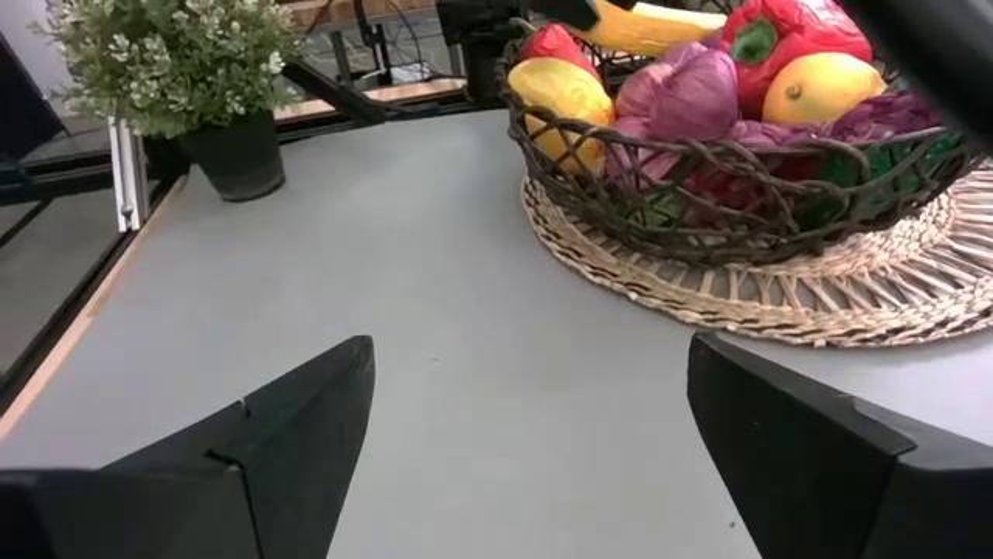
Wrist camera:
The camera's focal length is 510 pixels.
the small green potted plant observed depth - 36.3 cm
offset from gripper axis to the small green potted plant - Left by 23.8 cm, then up by 6.7 cm
